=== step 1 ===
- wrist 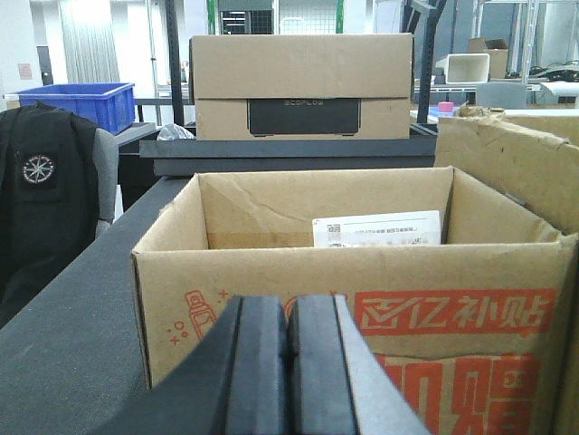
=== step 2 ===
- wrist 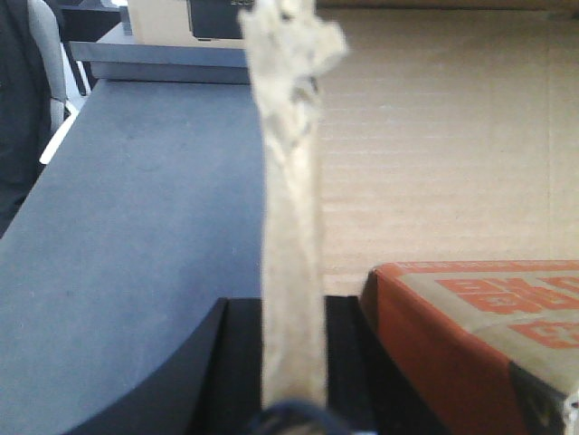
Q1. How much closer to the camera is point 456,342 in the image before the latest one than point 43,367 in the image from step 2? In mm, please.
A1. 223

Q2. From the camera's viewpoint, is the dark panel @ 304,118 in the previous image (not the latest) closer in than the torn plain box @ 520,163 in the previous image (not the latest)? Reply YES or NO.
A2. NO

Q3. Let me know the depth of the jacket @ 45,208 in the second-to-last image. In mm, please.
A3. 1083

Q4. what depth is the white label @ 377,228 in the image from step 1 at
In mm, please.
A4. 346

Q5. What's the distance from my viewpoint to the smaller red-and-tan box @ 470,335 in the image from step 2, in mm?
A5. 158

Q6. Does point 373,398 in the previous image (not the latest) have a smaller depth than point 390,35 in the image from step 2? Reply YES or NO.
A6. YES

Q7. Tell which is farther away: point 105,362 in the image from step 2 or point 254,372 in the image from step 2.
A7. point 105,362 in the image from step 2

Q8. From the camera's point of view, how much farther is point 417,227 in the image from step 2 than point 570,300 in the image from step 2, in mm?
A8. 66

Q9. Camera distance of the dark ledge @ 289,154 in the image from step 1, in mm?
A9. 950

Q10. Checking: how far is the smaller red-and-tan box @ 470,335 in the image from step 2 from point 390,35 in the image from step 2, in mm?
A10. 172

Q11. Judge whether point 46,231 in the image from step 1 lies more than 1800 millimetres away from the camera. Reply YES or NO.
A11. NO

